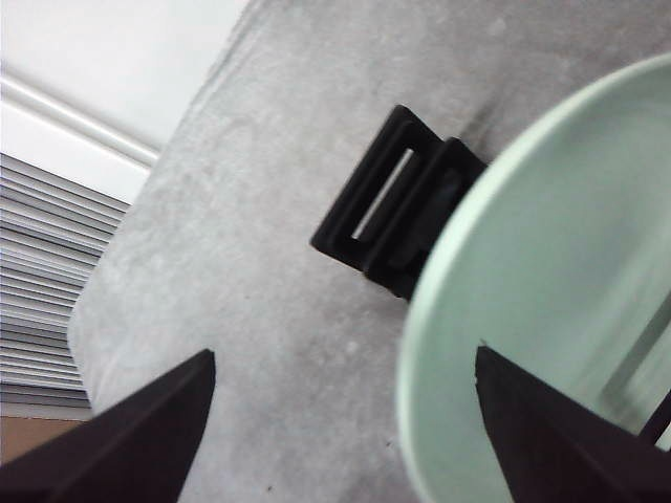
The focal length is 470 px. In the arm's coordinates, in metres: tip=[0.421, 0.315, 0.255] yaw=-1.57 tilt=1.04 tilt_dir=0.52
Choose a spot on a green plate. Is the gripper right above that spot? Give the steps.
Green plate: at (557, 283)
Where the gripper would land: (411, 383)
Gap right in the picture ≈ 0.036 m
Gap up in the picture ≈ 0.039 m
Picture right, in the arm's axes = (cos(yaw), sin(yaw)) = (cos(-1.57), sin(-1.57)) = (0.001, -1.000)
Picture up, in the arm's axes = (-sin(yaw), cos(yaw)) = (1.000, 0.001)
Move = gap right × picture right + gap up × picture up = 0.036 × (0.001, -1.000) + 0.039 × (1.000, 0.001) = (0.039, -0.036) m
Goal = tip + move = (0.421, 0.315) + (0.039, -0.036) = (0.460, 0.279) m
Distance to move = √(0.039² + (-0.036)²) = 0.053 m
Lined up (within 0.02 m)? 0.053 ≥ 0.02, so no
